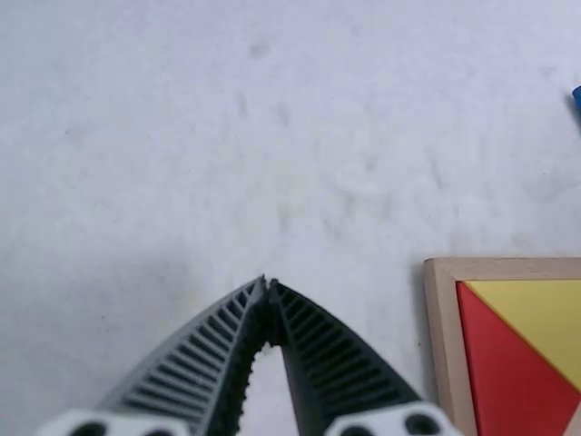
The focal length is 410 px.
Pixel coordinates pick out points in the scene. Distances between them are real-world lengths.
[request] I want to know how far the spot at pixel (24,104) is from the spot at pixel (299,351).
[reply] In the real scene, the spot at pixel (24,104) and the spot at pixel (299,351) are separated by 13.2 centimetres, point to point.
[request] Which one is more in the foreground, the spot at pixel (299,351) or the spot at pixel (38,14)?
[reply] Checking the spot at pixel (299,351) against the spot at pixel (38,14), the one with less depth is the spot at pixel (299,351).
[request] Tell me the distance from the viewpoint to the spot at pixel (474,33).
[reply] The spot at pixel (474,33) sits 19.8 centimetres from the camera.
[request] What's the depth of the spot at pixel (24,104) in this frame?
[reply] The range from the camera to the spot at pixel (24,104) is 15.1 centimetres.
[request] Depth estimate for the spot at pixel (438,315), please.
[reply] The camera sees the spot at pixel (438,315) at a depth of 15.2 centimetres.
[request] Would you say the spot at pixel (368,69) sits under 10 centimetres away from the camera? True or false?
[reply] false
